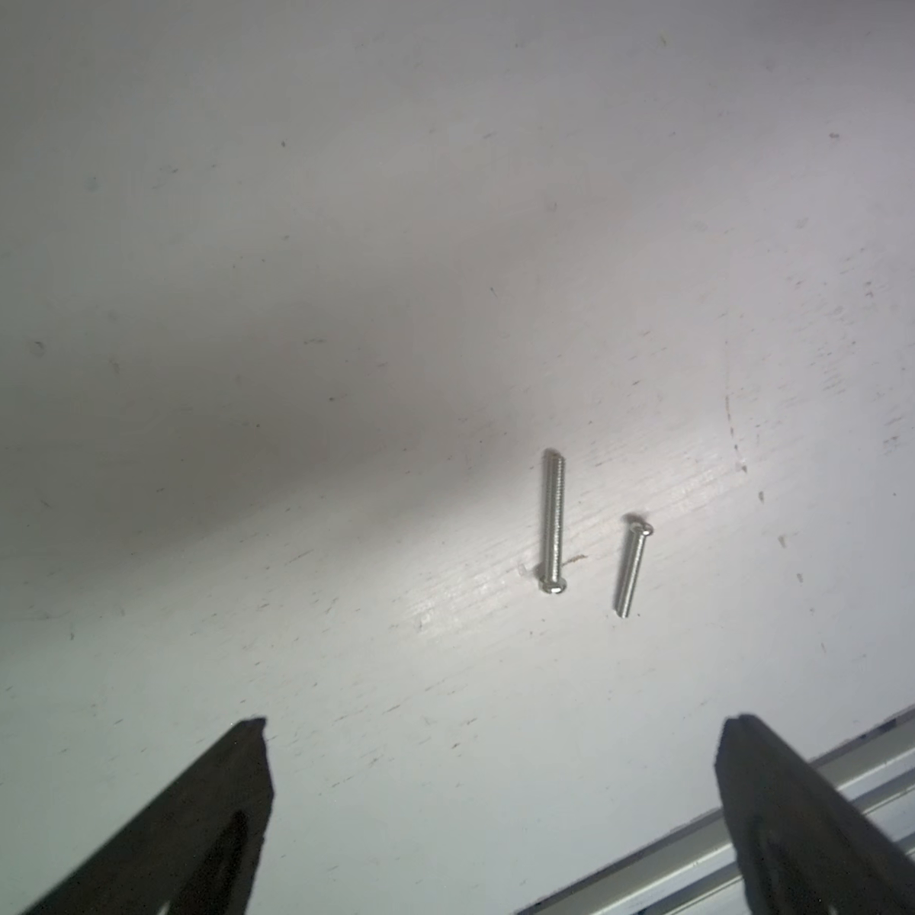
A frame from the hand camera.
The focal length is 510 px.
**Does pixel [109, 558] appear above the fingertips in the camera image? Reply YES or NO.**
YES.

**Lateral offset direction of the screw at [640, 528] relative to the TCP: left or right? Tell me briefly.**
The lateral correction needed for the screw at [640, 528] is to the right.

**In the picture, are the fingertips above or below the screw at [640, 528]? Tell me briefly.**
The fingertips appear below the screw at [640, 528] in the picture.

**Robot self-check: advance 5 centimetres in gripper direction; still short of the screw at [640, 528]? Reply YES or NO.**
YES

